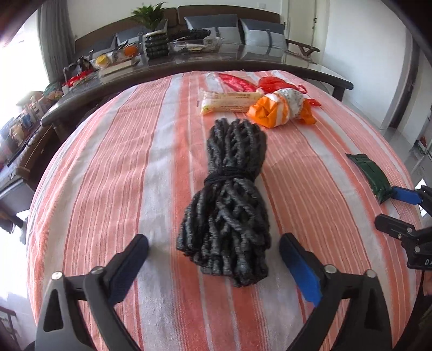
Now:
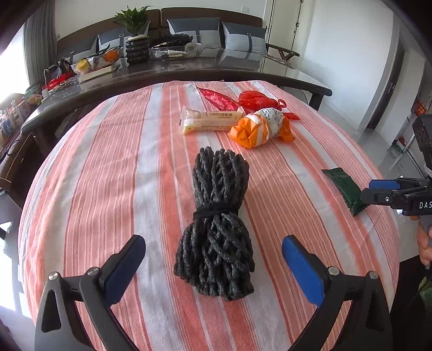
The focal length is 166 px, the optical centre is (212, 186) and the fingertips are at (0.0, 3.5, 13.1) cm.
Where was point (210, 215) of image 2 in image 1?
[221, 180]
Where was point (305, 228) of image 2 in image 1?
[330, 211]
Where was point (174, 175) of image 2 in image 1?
[189, 151]
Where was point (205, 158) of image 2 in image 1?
[220, 128]
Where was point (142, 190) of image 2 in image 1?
[155, 164]
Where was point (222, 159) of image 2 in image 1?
[237, 127]
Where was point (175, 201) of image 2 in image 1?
[188, 175]
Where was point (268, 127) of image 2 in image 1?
[288, 106]
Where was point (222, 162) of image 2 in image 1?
[237, 130]
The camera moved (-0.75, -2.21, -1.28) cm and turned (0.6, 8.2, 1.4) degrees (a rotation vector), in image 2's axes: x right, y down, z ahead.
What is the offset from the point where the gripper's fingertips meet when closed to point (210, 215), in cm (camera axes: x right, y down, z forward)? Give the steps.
Match in image 1: (221, 180)
Lens distortion: small
Corrected for the turn = (221, 180) rotated by (-0.6, -8.2, -1.4) degrees = (197, 182)
Disparity in y = 182 − 215 = -33 px
Pixels from centre = 182 − 186 = -4 px
Depth = (focal length × move down − pixels from centre × move ahead) ÷ disparity = (166 × (-2.21) − (-4) × (-1.28)) ÷ (-33) = (-366.86 − 5.12) ÷ (-33) = -371.98 ÷ (-33) = 11.3 cm
Right of the camera = (x − centre x) × depth ÷ focal length = (210 − 212) × 11.3 ÷ 166 = -0.1 cm
Down from the camera = (y − centre y) × depth ÷ focal length = (215 − 186) × 11.3 ÷ 166 = 2.0 cm
From the fingertips = (right, down, depth) − fingertips = (-0.1, 2.0, 11.3) − (0.0, 3.5, 13.1) = (-0.1, -1.5, -1.8) cm
Between the fingers? no
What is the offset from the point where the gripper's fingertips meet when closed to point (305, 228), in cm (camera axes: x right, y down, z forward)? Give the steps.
Match in image 1: (330, 211)
Lens distortion: too large to triangulate
Depth by eye ≈ 14.9 cm
Right of the camera ≈ 9.6 cm
Down from the camera ≈ 4.4 cm
From the fingertips = (right, down, depth) − fingertips = (9.6, 4.4, 14.9) − (0.0, 3.5, 13.1) = (9.6, 0.9, 1.8) cm
Between the fingers? no
